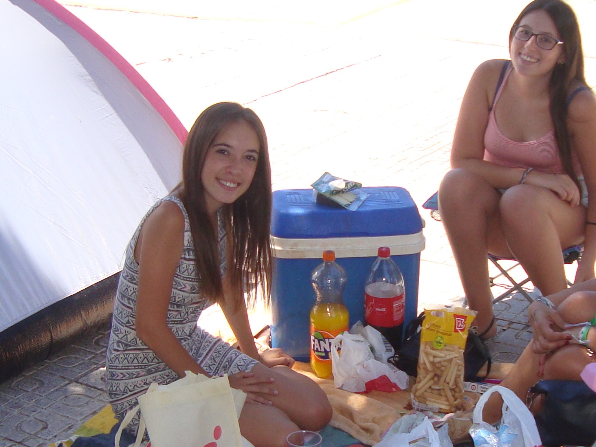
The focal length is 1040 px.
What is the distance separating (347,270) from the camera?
13.5 ft

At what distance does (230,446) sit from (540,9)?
7.43 ft

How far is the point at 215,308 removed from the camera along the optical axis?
4.67 meters

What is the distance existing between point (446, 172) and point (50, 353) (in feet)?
5.95

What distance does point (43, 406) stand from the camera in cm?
385

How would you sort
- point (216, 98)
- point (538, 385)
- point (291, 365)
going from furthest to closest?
point (216, 98)
point (291, 365)
point (538, 385)

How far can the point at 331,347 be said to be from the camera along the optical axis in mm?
3987

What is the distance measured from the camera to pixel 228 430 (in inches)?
113

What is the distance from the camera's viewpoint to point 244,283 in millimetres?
3627

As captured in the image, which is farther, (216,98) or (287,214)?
(216,98)

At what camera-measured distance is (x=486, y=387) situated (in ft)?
12.8

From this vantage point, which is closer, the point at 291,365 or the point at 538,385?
the point at 538,385

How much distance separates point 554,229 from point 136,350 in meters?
1.72

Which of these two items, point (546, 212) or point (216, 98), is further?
point (216, 98)

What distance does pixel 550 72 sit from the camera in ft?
14.0

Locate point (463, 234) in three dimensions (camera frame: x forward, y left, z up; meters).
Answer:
(4.22, -0.66, -0.05)

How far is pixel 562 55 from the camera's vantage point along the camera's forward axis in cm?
421

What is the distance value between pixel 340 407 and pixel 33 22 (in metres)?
2.19

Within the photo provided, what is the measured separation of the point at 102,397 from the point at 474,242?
1.60 m

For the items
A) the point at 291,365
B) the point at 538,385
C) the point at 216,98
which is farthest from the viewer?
the point at 216,98

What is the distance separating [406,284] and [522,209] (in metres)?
0.54

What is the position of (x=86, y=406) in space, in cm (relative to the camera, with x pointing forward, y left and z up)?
(385, 79, -69)

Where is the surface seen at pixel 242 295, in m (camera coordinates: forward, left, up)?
(3.64, 0.19, -0.25)
